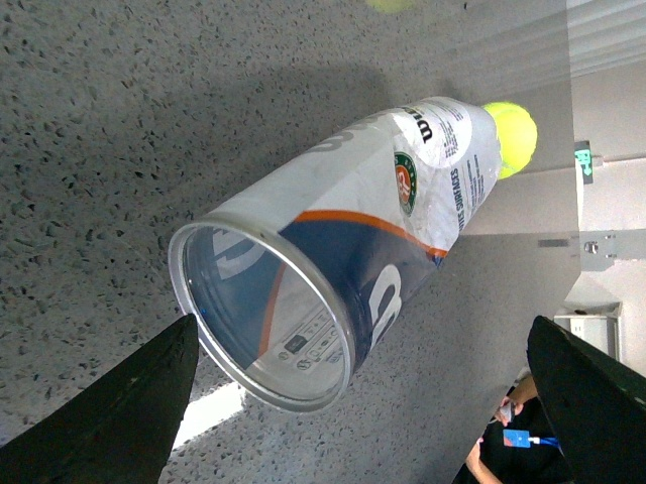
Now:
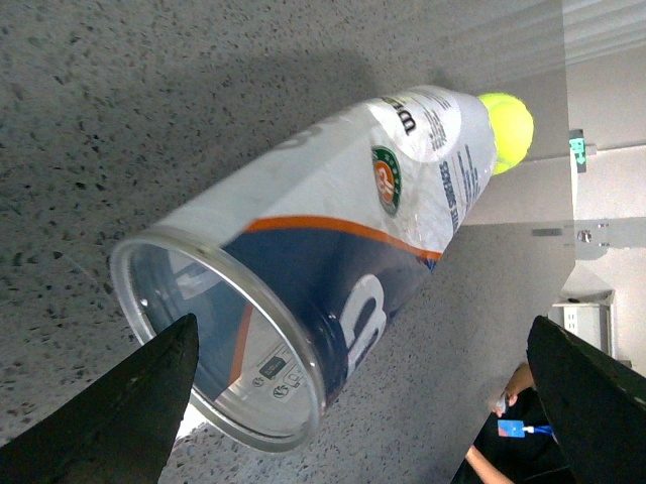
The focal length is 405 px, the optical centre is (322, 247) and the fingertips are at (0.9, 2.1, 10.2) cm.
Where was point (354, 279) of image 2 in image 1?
[380, 267]
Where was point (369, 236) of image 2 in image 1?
[391, 231]
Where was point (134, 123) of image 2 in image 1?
[183, 122]
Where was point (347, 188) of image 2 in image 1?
[375, 188]
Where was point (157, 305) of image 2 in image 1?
[200, 283]
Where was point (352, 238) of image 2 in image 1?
[378, 232]
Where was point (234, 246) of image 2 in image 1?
[288, 232]
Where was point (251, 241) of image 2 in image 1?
[301, 229]
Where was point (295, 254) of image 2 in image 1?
[335, 242]
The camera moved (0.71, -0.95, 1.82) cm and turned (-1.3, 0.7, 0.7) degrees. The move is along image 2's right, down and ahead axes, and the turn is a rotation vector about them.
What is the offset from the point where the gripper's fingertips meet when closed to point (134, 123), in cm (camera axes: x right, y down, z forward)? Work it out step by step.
Match in image 1: (183, 122)
Lens distortion: small
Without the rotation = (183, 122) rotated by (1.3, -0.7, -0.7) degrees = (175, 113)
Parallax in x = 175 - 134 = 41 px
Pixels from centre = 175 - 322 = -147 px
Depth = (focal length * move right - pixels from centre * move ahead) / parallax = (405 * 0.71 - (-147) * 1.82) / 41 = (287.55 - (-267.54)) / 41 = 555.09 / 41 = 13.5 cm
Right of the camera = (x - centre x) * depth / focal length = (134 - 322) * 13.5 / 405 = -6.3 cm
Down from the camera = (y - centre y) * depth / focal length = (123 - 247) * 13.5 / 405 = -4.1 cm
From the fingertips = (right, down, depth) - fingertips = (-6.3, -4.1, 13.5) - (0.9, 2.1, 10.2) = (-7.2, -6.2, 3.3) cm
Is that point where the fingertips would close? no
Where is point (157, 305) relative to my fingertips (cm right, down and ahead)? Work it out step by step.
Match in image 1: (200, 283)
Lens distortion: small
Without the rotation = (200, 283) rotated by (1.3, -0.7, -0.7) degrees = (195, 275)
Parallax in x = 195 - 157 = 38 px
Pixels from centre = 195 - 322 = -127 px
Depth = (focal length * move right - pixels from centre * move ahead) / parallax = (405 * 0.71 - (-127) * 1.82) / 38 = (287.55 - (-231.14)) / 38 = 518.69 / 38 = 13.6 cm
Right of the camera = (x - centre x) * depth / focal length = (157 - 322) * 13.6 / 405 = -5.5 cm
Down from the camera = (y - centre y) * depth / focal length = (305 - 247) * 13.6 / 405 = 1.9 cm
From the fingertips = (right, down, depth) - fingertips = (-5.5, 1.9, 13.6) - (0.9, 2.1, 10.2) = (-6.4, -0.2, 3.4) cm
Is that point where the fingertips would close? no
